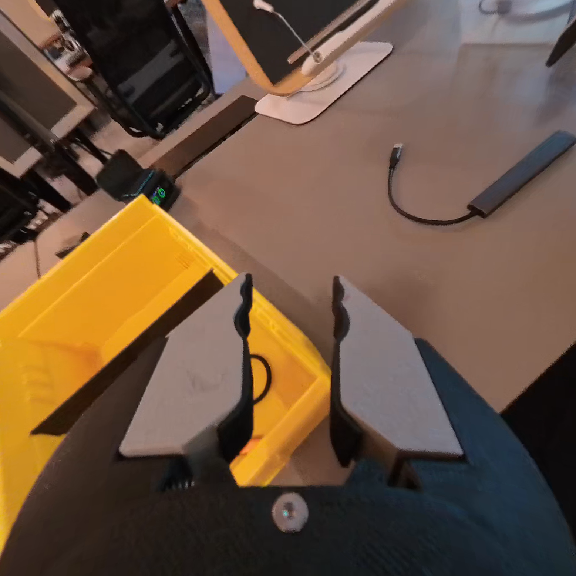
The segment joining the open yellow plastic bin at (66, 319) and the hub at (524, 177) has a length of 51cm.
From the viewpoint of this photo, the hub at (524, 177) is 29cm away.
Looking through the camera, the spot at pixel (334, 471) is about 22cm away.
Seen from the camera, of the open yellow plastic bin at (66, 319) and the spot at pixel (305, 187) the further one is the spot at pixel (305, 187).
Given the spot at pixel (498, 364) and the spot at pixel (142, 302), the farther one from the lens is the spot at pixel (142, 302).
